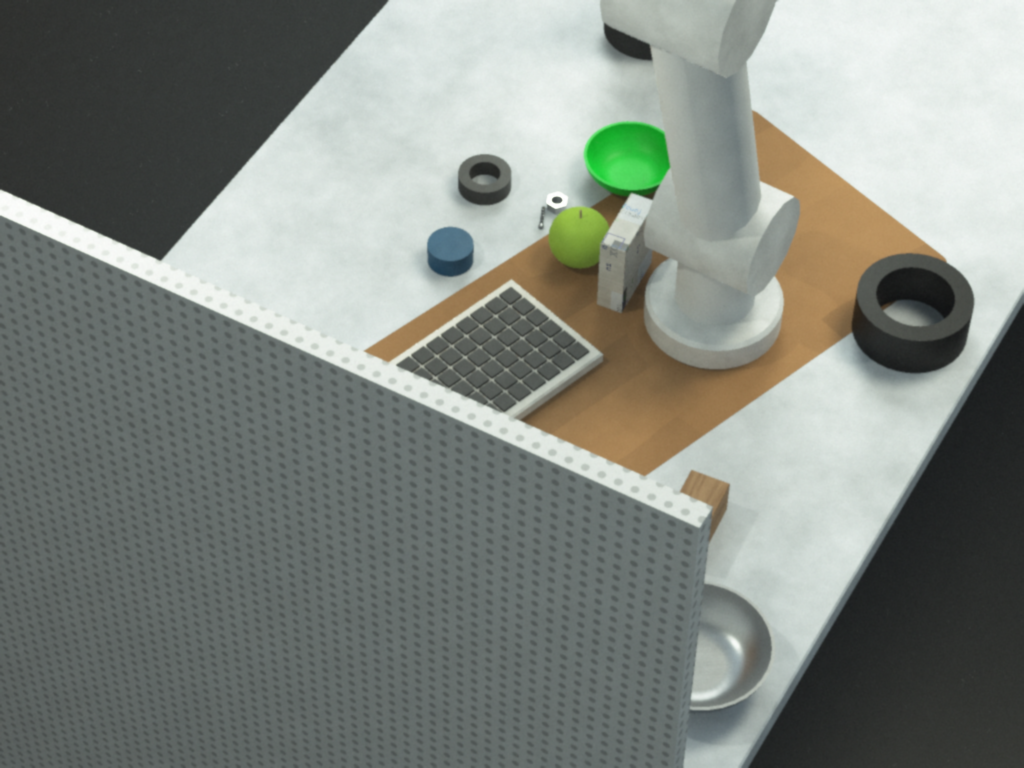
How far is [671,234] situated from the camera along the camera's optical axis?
2.546 meters

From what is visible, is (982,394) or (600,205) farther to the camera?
(982,394)

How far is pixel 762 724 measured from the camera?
93.70 inches

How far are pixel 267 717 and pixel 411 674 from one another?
0.227m

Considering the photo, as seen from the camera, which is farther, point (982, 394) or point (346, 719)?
point (982, 394)

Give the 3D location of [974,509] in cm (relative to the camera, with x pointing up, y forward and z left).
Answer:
(-15.1, 330.4, -55.7)

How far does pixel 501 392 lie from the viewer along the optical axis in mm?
2595

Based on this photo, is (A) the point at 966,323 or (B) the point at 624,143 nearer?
(A) the point at 966,323

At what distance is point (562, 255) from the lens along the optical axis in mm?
2689

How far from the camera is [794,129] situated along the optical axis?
284.7 centimetres

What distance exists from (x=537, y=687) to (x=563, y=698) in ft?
0.074

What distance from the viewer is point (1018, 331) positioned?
3487 millimetres

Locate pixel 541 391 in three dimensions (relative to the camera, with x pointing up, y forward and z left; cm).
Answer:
(-0.7, 259.8, -2.8)

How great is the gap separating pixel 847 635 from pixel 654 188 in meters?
0.697

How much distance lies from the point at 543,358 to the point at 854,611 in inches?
29.58

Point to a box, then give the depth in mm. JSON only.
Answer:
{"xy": [624, 255], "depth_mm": 2617}

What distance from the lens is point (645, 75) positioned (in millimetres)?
2895

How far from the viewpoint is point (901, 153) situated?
2826mm
